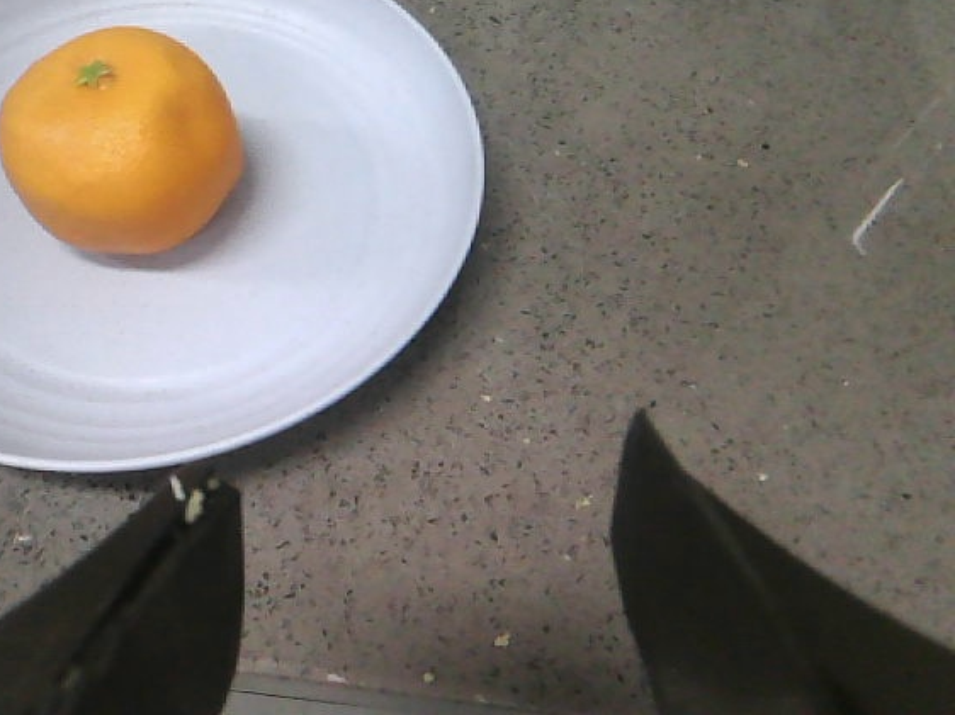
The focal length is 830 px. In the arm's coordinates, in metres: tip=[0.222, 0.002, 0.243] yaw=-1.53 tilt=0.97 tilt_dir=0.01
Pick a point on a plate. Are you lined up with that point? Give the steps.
Plate: pixel (21, 350)
Spot straight below the gripper: (405, 689)
Offset right in the picture ≈ -0.123 m
Offset up in the picture ≈ 0.099 m
Picture right, in the arm's axes = (cos(yaw), sin(yaw)) = (cos(-1.53), sin(-1.53)) = (0.041, -0.999)
Picture up, in the arm's axes = (-sin(yaw), cos(yaw)) = (0.999, 0.041)
Move = offset right × picture right + offset up × picture up = -0.123 × (0.041, -0.999) + 0.099 × (0.999, 0.041) = (0.094, 0.127) m
New position = tip + move = (0.222, 0.002) + (0.094, 0.127) = (0.316, 0.129) m
Distance to move = √(0.094² + 0.127²) = 0.158 m
Lined up (within 0.02 m)? 0.158 ≥ 0.02, so no
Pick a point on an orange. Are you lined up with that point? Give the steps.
Orange: pixel (118, 138)
Spot straight below the gripper: (405, 689)
Offset right in the picture ≈ -0.085 m
Offset up in the picture ≈ 0.139 m
Picture right, in the arm's axes = (cos(yaw), sin(yaw)) = (cos(-1.53), sin(-1.53)) = (0.041, -0.999)
Picture up, in the arm's axes = (-sin(yaw), cos(yaw)) = (0.999, 0.041)
Move = offset right × picture right + offset up × picture up = -0.085 × (0.041, -0.999) + 0.139 × (0.999, 0.041) = (0.135, 0.091) m
New position = tip + move = (0.222, 0.002) + (0.135, 0.091) = (0.357, 0.093) m
Distance to move = √(0.135² + 0.091²) = 0.163 m
Lined up (within 0.02 m)? 0.163 ≥ 0.02, so no
